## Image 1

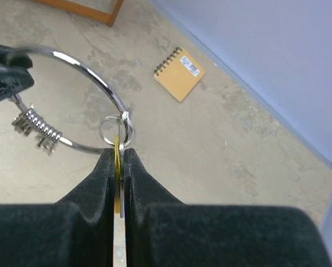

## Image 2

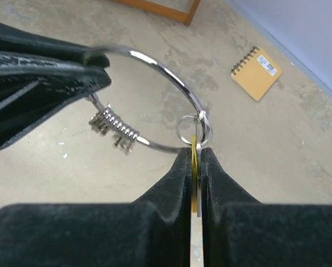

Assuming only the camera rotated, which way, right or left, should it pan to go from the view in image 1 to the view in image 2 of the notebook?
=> left
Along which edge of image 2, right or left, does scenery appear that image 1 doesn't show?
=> left
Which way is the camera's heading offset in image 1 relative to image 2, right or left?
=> right
